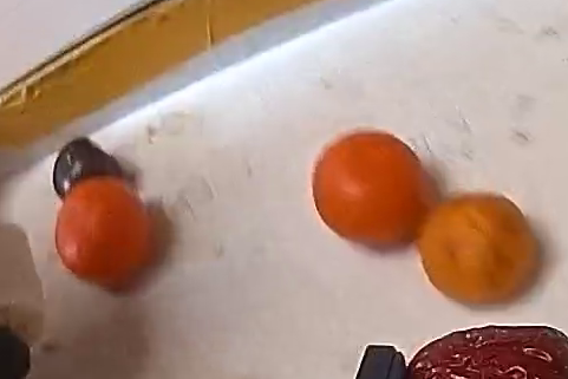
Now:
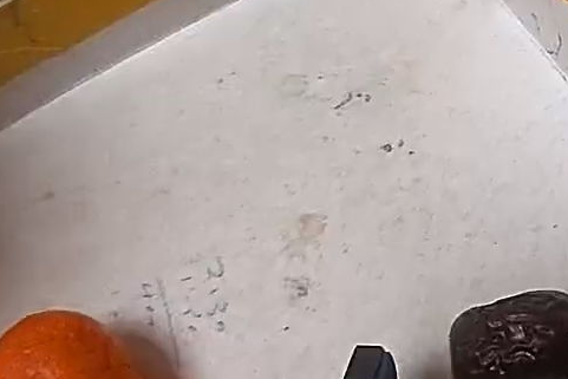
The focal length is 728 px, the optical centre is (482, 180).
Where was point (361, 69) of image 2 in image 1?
[556, 19]
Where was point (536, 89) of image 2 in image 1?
out of view
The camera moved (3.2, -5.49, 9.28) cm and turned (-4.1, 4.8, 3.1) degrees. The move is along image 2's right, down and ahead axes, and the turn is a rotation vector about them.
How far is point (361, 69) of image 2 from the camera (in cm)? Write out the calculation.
Same point in image 1: (556, 19)
Lens distortion: small
With the camera's turn undone = (556, 19) rotated by (4.1, -4.8, -3.1) degrees = (485, -38)
Parallax in x = 485 - 361 = 124 px
Pixels from centre = 485 - 482 = 3 px
Depth = (focal length * move right - pixels from centre * move ahead) / parallax = (728 * 3.2 - 3 * 9.28) / 124 = (2329.6 - 27.84) / 124 = 2301.76 / 124 = 18.6 cm
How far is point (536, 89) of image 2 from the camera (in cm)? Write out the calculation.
Same point in image 1: out of view, so can't triangulate
Depth ~ 17.2 cm
